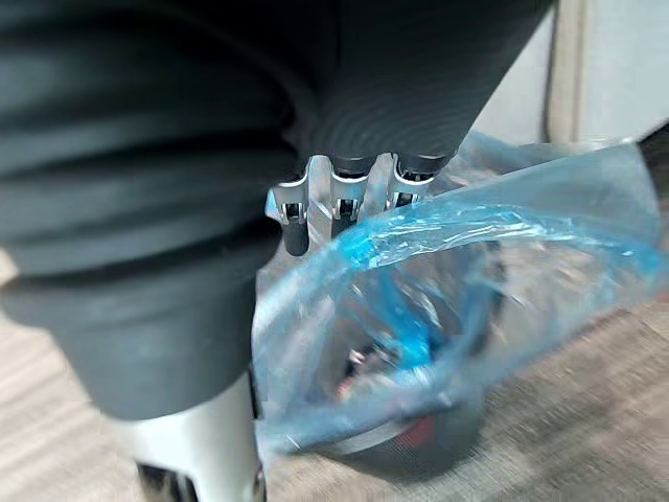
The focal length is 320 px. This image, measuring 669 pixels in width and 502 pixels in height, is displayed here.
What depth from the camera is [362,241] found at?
13.7 cm

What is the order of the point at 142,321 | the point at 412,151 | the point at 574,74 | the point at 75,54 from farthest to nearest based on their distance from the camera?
the point at 574,74, the point at 412,151, the point at 142,321, the point at 75,54

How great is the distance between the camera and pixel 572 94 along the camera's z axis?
0.290 meters

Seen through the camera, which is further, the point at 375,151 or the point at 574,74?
the point at 574,74

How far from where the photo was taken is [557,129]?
315 millimetres

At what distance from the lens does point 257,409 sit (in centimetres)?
9.3

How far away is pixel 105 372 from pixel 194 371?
0.052 feet

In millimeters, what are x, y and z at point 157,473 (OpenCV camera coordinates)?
(-38, 47, 70)

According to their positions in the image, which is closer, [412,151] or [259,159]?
[259,159]

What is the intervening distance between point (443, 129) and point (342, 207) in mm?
70

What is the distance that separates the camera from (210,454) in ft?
0.243

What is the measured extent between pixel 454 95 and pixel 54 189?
2.68 inches

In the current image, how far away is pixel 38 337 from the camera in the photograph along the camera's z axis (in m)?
0.722

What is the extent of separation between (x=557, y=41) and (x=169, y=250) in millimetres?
355

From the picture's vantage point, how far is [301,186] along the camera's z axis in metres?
0.123

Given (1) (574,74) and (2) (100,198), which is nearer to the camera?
(2) (100,198)

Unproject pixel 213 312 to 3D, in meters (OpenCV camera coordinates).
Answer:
(-0.022, 0.009, 0.061)

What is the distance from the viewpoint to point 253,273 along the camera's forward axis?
64 mm

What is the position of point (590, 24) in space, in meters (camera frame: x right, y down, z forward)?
(0.219, -0.198, 0.255)

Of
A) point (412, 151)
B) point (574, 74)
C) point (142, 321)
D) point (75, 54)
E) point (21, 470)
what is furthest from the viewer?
point (21, 470)

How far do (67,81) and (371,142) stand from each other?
5.3cm

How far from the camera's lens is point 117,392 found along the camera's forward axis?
62 millimetres

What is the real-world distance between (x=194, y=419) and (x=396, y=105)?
78 millimetres
